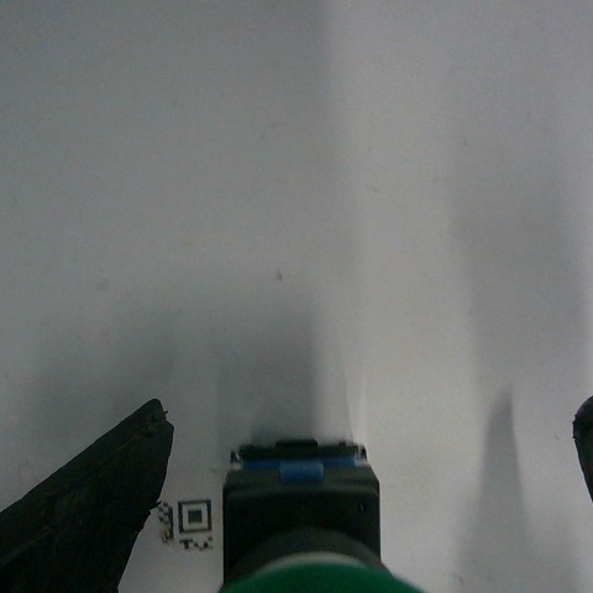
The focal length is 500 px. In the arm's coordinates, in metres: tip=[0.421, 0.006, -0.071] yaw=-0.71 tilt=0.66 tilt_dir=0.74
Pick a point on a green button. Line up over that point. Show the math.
Green button: pixel (302, 520)
Spot straight below the gripper: (356, 409)
Offset right in the picture ≈ -0.014 m
Offset up in the picture ≈ -0.019 m
Picture right, in the arm's axes = (cos(yaw), sin(yaw)) = (cos(-0.71), sin(-0.71)) = (0.758, -0.652)
Picture up, in the arm's axes = (-sin(yaw), cos(yaw)) = (0.652, 0.758)
Move = offset right × picture right + offset up × picture up = -0.014 × (0.758, -0.652) + (-0.019) × (0.652, 0.758) = (-0.023, -0.005) m
New position = tip + move = (0.421, 0.006) + (-0.023, -0.005) = (0.398, 0.001) m
Length of the move = √((-0.023)² + (-0.005)²) = 0.024 m
Already lined up (within 0.02 m)? 0.024 ≥ 0.02, so no
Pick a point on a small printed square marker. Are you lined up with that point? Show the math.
Small printed square marker: pixel (192, 520)
Spot straight below the gripper: (356, 409)
Offset right in the picture ≈ -0.039 m
Offset up in the picture ≈ -0.027 m
Picture right, in the arm's axes = (cos(yaw), sin(yaw)) = (cos(-0.71), sin(-0.71)) = (0.758, -0.652)
Picture up, in the arm's axes = (-sin(yaw), cos(yaw)) = (0.652, 0.758)
Move = offset right × picture right + offset up × picture up = -0.039 × (0.758, -0.652) + (-0.027) × (0.652, 0.758) = (-0.047, 0.005) m
New position = tip + move = (0.421, 0.006) + (-0.047, 0.005) = (0.374, 0.011) m
Length of the move = √((-0.047)² + 0.005²) = 0.047 m
Lined up (within 0.02 m)? 0.047 ≥ 0.02, so no
